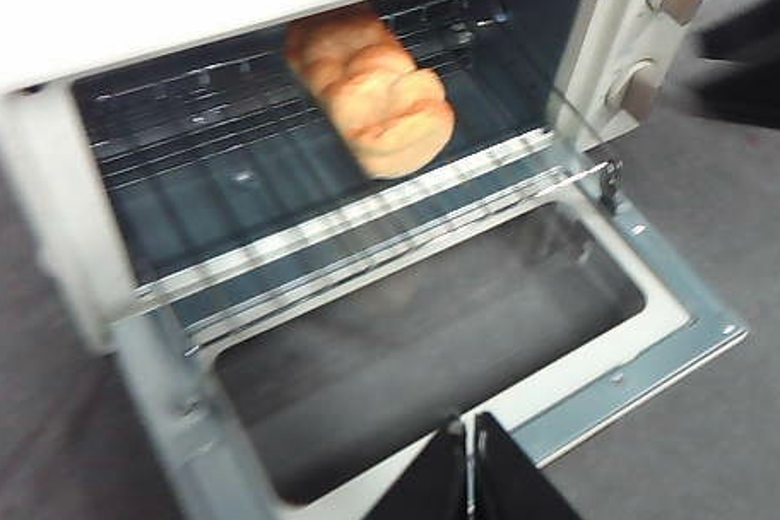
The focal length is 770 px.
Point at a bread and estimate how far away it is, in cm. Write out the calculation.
Pixel: (370, 94)
Endpoints: (326, 116), (412, 56)
Apparent size = sqrt((412 - 326)^2 + (116 - 56)^2) = 105 px
Real size: about 5.3 cm
Distance = focal length * real size / apparent size = 770 * 5.3 / 105 = 38.9 cm
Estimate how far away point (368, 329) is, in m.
0.438
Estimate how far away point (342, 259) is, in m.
0.420
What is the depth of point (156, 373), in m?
0.361
